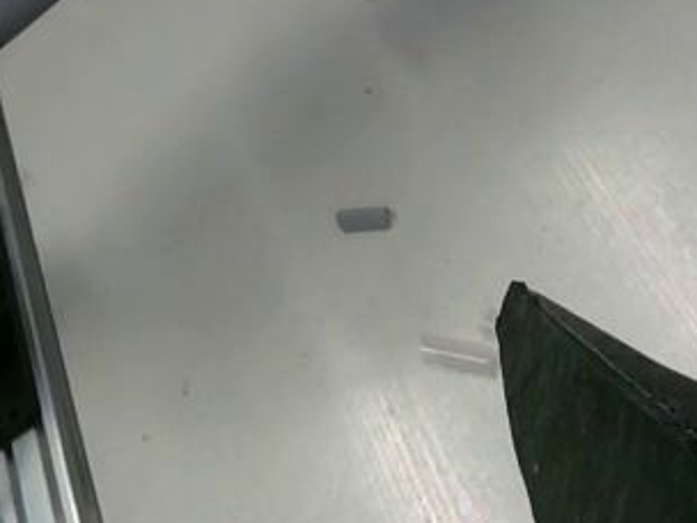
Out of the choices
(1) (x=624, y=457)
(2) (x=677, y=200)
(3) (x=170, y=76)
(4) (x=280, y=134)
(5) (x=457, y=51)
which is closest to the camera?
(1) (x=624, y=457)

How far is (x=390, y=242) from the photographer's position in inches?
20.74

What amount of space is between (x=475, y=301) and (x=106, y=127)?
1.091ft

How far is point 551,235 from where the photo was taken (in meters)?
0.49

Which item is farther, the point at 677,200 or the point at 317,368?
the point at 317,368

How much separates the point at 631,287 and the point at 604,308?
17mm

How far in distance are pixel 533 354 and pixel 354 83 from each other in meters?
0.46

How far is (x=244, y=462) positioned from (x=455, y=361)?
137 millimetres

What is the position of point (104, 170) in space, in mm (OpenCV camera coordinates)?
(-182, -67, 655)

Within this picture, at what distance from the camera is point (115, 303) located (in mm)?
606

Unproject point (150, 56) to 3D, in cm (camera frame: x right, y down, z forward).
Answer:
(-15.2, -15.8, 67.4)

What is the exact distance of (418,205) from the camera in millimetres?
527

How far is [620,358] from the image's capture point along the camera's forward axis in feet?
0.38

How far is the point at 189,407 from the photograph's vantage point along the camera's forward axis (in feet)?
1.81

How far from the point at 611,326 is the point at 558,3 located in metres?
0.20

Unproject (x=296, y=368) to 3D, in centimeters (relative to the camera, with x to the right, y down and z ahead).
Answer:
(-3.1, 6.1, 52.7)

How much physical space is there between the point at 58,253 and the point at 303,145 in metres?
0.21

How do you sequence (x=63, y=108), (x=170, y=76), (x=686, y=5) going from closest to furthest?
(x=686, y=5) < (x=170, y=76) < (x=63, y=108)

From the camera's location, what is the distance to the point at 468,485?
462mm

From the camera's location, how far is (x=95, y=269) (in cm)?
62.6

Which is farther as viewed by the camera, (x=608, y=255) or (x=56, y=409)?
(x=56, y=409)

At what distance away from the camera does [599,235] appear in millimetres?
474

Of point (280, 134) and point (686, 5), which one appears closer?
point (686, 5)
